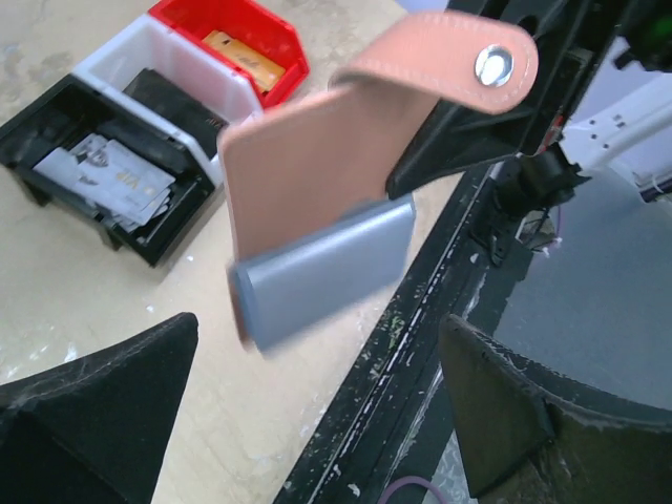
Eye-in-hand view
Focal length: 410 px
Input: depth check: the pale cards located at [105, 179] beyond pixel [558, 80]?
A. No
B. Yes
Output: B.
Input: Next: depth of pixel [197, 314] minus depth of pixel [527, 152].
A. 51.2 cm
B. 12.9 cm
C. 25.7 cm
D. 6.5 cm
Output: C.
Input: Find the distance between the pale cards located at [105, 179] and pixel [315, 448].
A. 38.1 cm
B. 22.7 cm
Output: A.
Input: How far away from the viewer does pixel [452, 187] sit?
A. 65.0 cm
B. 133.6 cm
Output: A.
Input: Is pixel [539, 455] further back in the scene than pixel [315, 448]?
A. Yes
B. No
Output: B.
